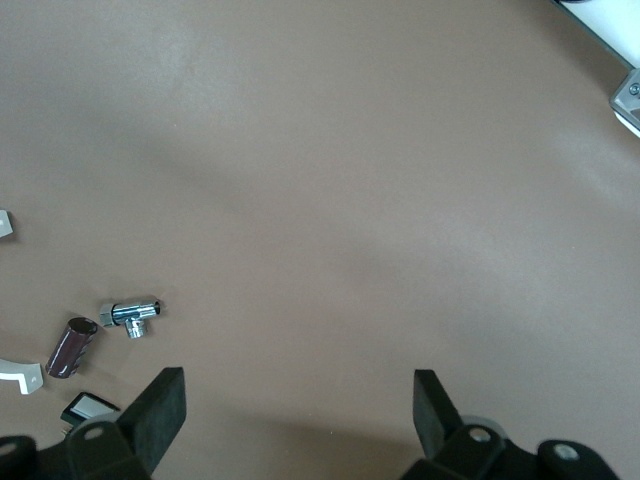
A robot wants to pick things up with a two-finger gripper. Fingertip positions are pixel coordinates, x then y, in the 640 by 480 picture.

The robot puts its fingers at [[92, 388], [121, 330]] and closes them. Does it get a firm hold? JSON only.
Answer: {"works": false, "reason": "misses"}

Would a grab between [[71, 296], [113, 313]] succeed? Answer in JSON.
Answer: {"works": false, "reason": "misses"}

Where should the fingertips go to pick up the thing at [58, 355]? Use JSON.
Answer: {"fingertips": [[55, 335], [97, 355]]}

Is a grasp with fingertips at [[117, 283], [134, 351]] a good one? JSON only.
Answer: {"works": true}

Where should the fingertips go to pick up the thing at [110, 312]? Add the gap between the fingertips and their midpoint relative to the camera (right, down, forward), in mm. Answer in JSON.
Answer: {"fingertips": [[131, 291], [140, 341]], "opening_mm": 58, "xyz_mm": [-206, 80, 424]}

